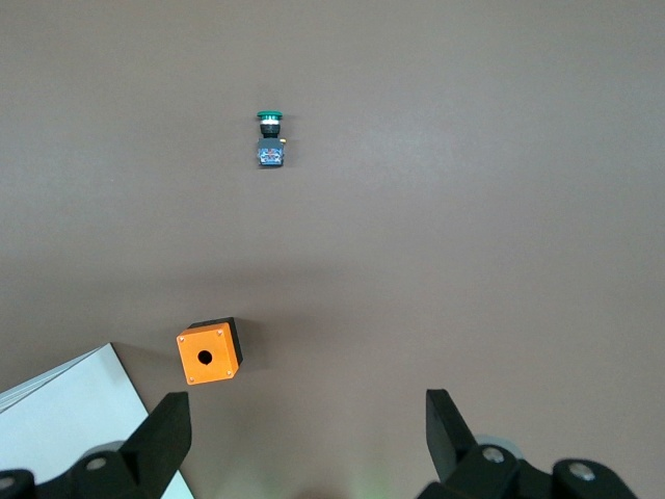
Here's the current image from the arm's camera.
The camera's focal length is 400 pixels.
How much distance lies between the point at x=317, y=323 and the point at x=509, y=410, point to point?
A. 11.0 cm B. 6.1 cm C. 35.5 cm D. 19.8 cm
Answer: C. 35.5 cm
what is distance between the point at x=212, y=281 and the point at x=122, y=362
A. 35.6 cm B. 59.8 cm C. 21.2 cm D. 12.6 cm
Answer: C. 21.2 cm
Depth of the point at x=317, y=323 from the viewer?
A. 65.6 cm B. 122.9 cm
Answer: A. 65.6 cm
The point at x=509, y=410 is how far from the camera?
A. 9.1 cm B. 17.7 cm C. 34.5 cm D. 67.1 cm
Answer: D. 67.1 cm
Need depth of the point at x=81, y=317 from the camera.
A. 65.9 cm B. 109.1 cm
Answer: A. 65.9 cm
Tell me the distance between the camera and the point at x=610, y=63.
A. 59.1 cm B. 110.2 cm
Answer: A. 59.1 cm
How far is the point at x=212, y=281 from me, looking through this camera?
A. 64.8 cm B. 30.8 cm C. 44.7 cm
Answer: A. 64.8 cm
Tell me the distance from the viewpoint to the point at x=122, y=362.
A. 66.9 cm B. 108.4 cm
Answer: A. 66.9 cm
